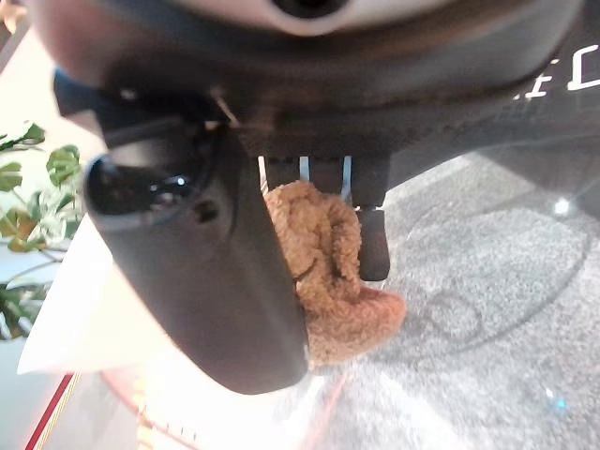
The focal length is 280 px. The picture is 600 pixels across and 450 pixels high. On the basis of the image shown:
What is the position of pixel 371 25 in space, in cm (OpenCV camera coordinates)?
(1.1, -3.0, 4.0)

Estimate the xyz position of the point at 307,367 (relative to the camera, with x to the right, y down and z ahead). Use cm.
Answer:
(0.3, 4.0, 8.6)

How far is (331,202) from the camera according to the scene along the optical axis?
0.322 ft

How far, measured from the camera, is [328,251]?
9.4 cm

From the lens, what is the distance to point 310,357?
3.48 inches

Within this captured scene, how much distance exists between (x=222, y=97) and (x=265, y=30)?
14 mm

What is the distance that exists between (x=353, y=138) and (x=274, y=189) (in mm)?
48

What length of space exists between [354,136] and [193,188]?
0.120ft

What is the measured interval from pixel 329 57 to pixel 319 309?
0.222ft

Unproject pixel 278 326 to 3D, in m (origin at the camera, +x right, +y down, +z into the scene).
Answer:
(-0.005, 0.023, 0.071)

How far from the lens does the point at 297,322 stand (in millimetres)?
78

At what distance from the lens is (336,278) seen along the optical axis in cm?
9.2

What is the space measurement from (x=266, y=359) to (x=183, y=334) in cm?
2.4

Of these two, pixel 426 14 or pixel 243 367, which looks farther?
pixel 243 367

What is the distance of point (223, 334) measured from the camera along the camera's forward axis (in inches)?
2.61

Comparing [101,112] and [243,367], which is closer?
[101,112]

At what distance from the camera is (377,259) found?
0.106 m

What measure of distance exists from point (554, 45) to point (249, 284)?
0.071 metres

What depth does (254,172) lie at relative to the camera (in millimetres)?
62

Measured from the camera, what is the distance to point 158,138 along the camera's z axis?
0.164 feet

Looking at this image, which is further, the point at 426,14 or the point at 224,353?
the point at 224,353
